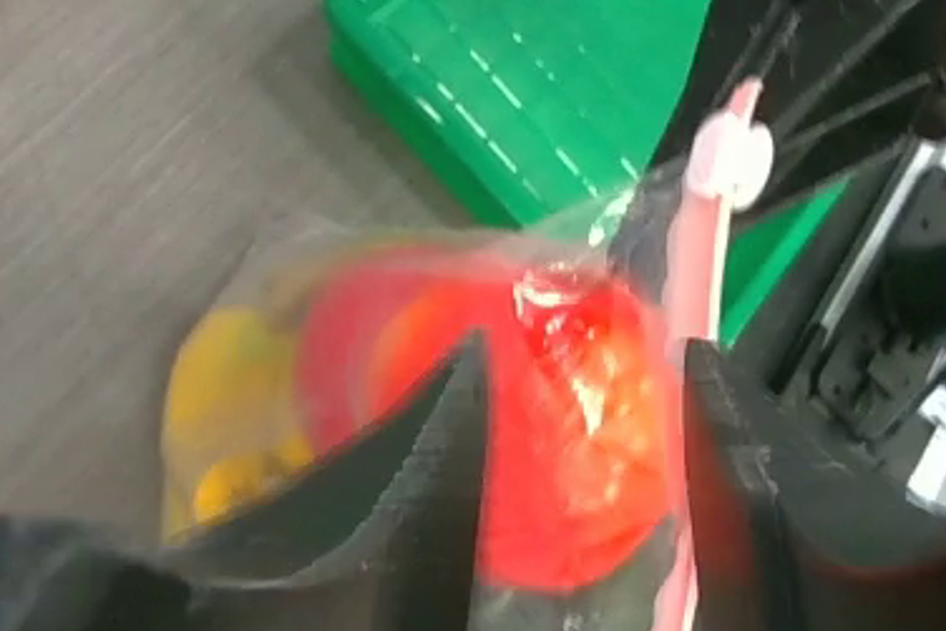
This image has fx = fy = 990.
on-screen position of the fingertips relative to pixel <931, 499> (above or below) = Above.
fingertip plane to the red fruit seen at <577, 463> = 0.9 cm.
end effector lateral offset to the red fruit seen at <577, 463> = Left 0.4 cm.
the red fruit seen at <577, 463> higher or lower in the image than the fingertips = Lower.
